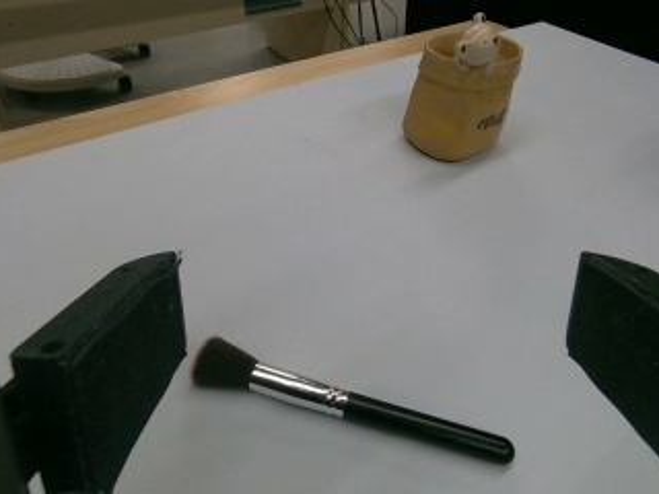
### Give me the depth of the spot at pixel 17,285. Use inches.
10.0

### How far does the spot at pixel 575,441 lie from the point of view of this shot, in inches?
7.8

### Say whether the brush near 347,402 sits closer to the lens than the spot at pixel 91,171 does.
yes

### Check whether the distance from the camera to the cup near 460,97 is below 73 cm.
yes

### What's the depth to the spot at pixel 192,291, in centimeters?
25.4

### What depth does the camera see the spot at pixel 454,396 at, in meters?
0.212

